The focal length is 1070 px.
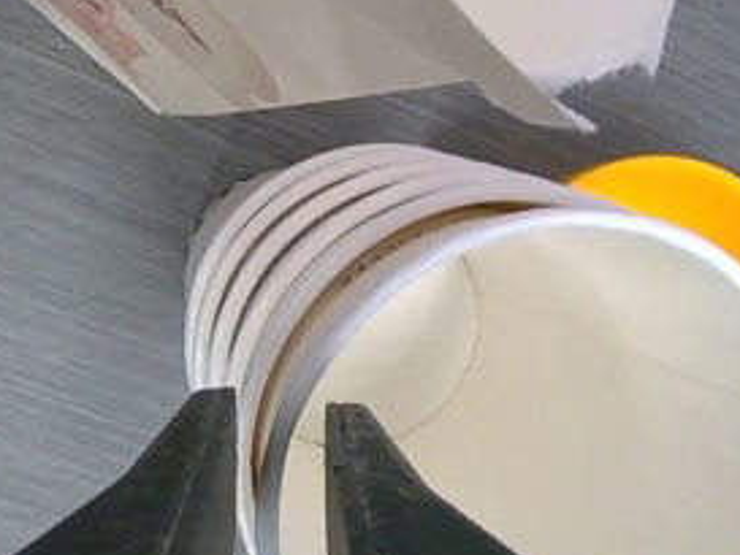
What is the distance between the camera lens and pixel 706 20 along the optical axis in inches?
14.77

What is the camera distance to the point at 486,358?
0.24 meters

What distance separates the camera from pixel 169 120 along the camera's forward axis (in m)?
0.33

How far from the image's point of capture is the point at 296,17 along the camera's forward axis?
0.11 meters

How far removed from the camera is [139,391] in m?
0.34

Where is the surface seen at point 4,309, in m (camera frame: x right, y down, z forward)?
(-0.113, 0.010, 0.321)

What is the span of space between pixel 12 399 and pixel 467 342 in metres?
0.15

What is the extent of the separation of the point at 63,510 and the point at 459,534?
273 mm

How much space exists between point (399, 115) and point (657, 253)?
0.630ft

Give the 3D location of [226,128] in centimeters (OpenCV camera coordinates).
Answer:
(-4.5, -4.7, 33.2)

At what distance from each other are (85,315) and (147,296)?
0.067ft

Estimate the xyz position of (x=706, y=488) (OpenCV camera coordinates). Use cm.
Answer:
(5.8, 3.7, 18.9)

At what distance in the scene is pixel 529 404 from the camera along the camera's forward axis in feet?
0.76

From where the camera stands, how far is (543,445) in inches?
8.85

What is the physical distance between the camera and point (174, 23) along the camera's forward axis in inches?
6.87

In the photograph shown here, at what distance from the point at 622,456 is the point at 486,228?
0.254 ft

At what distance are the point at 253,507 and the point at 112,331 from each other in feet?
0.62

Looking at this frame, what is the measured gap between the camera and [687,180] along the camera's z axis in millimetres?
321
